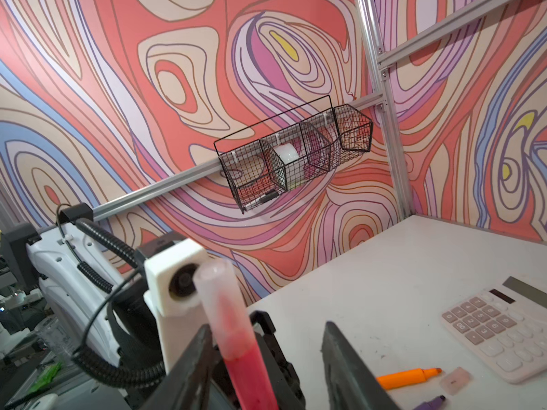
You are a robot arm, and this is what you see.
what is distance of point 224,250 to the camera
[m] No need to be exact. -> 0.67 m
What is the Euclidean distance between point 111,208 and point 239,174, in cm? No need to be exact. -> 33 cm
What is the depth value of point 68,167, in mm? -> 525 mm
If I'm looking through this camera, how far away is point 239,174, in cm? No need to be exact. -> 63 cm
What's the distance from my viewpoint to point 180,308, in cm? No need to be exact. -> 13 cm
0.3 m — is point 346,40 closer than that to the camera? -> no
